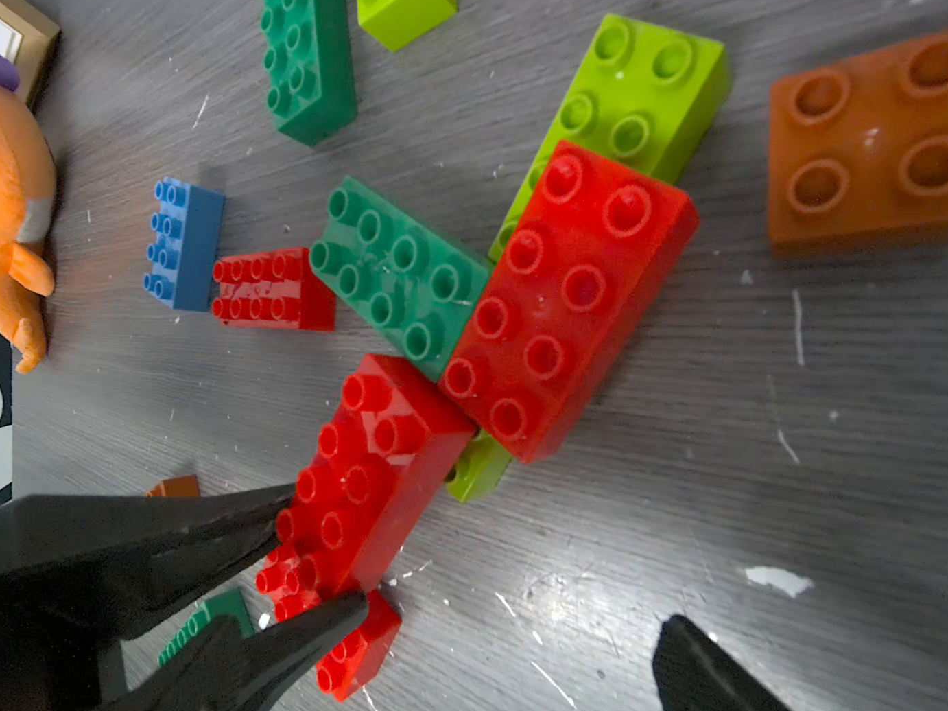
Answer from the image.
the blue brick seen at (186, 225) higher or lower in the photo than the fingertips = higher
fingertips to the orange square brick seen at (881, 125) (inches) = 5
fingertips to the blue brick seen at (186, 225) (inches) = 10
